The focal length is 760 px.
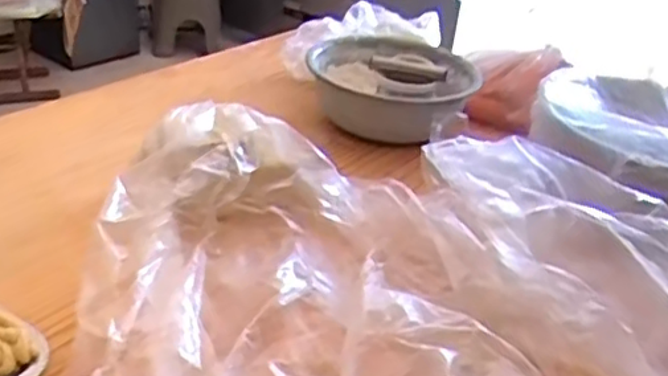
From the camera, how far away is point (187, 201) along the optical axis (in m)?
0.630

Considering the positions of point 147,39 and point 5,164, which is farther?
point 147,39

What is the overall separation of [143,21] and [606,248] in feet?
5.569

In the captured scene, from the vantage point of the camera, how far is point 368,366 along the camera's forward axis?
0.507m

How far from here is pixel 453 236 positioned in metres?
0.593

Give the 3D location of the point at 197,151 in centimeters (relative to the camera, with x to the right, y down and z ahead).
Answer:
(-11.8, -3.2, 66.1)

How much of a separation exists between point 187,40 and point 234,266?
4.917 feet

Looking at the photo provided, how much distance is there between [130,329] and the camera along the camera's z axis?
0.542 metres

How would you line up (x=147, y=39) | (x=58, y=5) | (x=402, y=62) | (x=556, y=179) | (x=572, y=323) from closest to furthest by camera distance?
1. (x=572, y=323)
2. (x=556, y=179)
3. (x=402, y=62)
4. (x=58, y=5)
5. (x=147, y=39)

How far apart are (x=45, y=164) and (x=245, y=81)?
28.7cm

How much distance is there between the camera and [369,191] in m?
0.681

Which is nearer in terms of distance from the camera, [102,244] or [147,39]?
[102,244]

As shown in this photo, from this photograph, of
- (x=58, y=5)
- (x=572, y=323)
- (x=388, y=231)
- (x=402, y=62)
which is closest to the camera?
(x=572, y=323)

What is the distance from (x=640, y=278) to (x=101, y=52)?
1.694m

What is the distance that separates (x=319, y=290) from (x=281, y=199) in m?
0.098

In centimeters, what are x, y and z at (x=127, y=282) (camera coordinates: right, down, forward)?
(-15.1, 6.9, 55.8)

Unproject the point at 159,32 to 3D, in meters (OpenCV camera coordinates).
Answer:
(-0.465, -0.414, 2.028)

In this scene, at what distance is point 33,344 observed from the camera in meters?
0.532

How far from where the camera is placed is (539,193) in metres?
0.583

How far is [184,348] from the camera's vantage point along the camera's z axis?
21.06 inches

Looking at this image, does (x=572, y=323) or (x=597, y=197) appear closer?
(x=572, y=323)

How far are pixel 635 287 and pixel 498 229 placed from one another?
104 millimetres

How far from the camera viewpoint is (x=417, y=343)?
0.498m
